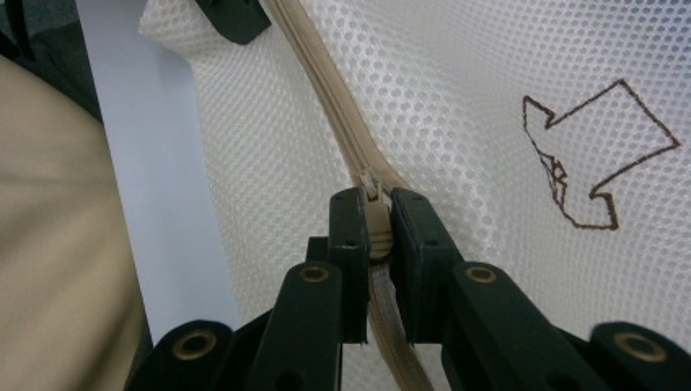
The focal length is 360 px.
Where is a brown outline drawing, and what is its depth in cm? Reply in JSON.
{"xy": [554, 170], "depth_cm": 15.4}
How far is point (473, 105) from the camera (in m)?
0.124
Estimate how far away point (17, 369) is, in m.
0.170
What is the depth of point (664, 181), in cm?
14.1
